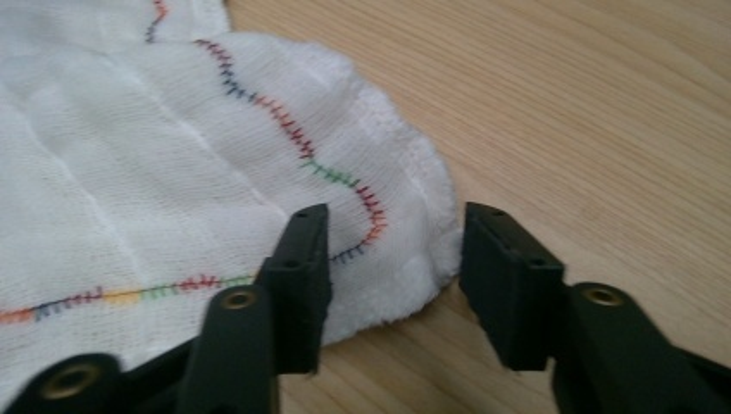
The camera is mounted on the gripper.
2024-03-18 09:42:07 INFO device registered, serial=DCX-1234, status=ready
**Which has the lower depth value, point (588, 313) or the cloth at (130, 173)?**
Point (588, 313).

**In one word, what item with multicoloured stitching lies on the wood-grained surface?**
Cloth

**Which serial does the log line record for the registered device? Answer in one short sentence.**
The registered device's serial is DCX-1234.

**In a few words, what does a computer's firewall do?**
Filters network traffic

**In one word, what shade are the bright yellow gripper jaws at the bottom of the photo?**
Black

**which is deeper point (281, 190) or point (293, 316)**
Point (281, 190).

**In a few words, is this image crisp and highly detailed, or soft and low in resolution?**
Soft and low in resolution

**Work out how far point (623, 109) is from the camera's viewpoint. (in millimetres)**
About 134 millimeters.

